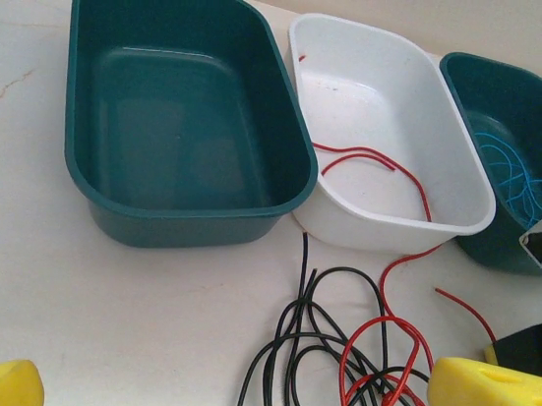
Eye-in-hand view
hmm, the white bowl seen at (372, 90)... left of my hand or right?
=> right
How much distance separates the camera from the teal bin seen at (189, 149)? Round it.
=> 33 cm
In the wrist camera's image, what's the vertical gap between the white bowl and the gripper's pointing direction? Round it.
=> up 3 cm
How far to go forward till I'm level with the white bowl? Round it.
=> 40 cm
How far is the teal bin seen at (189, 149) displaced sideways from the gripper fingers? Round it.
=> left 4 cm
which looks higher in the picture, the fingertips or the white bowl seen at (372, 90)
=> the white bowl seen at (372, 90)
